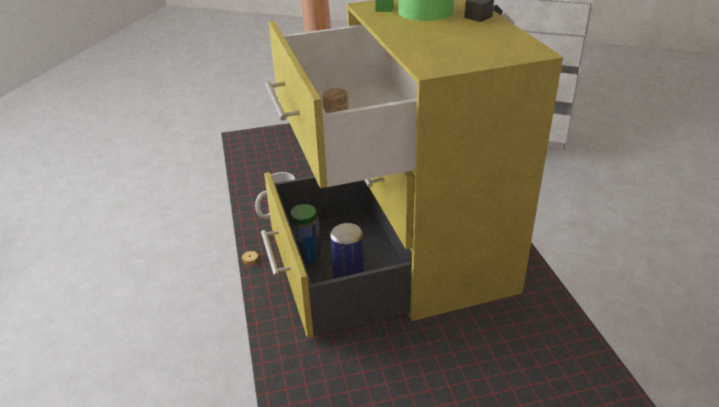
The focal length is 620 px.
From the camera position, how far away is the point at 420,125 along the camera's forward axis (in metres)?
0.97

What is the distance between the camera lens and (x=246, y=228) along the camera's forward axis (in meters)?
1.48

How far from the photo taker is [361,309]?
1179mm

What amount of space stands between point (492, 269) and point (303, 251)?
0.40 meters

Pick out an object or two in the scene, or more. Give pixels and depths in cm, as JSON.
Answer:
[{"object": "cylinder", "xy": [335, 100], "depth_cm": 116.1}, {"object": "gear", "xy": [250, 258], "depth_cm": 136.9}, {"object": "jar", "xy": [306, 231], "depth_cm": 129.7}, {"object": "can", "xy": [347, 250], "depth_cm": 122.5}]

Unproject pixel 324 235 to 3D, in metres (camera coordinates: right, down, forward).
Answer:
(-0.081, 0.074, 1.430)

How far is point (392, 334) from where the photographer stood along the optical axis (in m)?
1.19

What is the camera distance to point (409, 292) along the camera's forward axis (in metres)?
1.19

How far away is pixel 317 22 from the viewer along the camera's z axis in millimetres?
1604

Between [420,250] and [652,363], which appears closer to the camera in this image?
[420,250]

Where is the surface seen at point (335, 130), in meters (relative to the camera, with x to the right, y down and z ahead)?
(-0.037, -0.112, 0.944)

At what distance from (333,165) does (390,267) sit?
10.39 inches

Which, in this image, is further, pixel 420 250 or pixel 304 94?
pixel 420 250

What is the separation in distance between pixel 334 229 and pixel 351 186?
222 mm

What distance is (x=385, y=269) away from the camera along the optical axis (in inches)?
44.99

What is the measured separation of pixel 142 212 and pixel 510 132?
2.15 metres

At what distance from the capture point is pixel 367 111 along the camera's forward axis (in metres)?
0.94

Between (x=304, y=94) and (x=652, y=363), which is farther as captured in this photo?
(x=652, y=363)
